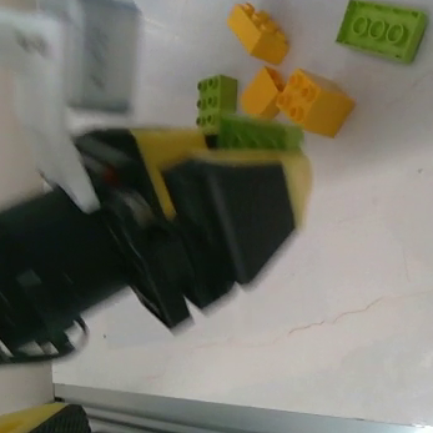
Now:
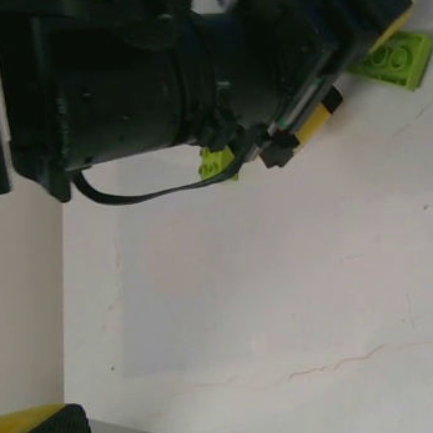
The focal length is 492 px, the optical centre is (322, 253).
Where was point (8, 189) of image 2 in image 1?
moved
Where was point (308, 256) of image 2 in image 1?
[307, 219]
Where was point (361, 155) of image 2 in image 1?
[359, 123]
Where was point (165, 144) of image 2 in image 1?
moved
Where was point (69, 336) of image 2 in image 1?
hidden
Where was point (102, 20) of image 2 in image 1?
moved
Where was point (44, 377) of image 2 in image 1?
hidden
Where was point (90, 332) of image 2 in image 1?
hidden
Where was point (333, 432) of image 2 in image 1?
[332, 380]
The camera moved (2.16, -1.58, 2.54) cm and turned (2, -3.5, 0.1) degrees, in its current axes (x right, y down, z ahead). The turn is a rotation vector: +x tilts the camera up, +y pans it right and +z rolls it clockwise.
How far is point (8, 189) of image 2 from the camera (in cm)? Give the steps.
Same point in image 1: it moved, so can't triangulate
Depth ~ 17.2 cm
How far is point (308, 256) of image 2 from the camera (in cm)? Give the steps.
Same point in image 1: (307, 219)
Lens distortion: small
Without the rotation = (307, 219) rotated by (-2, 3.5, -0.1) degrees = (337, 236)
Disparity in x = 337 - 308 = 29 px
Pixels from centre = 337 - 322 = 15 px
Depth = (focal length * move right - pixels from centre * move ahead) / disparity = (492 * 2.16 - 15 * 2.54) / 29 = (1062.72 - 38.1) / 29 = 1024.62 / 29 = 35.3 cm
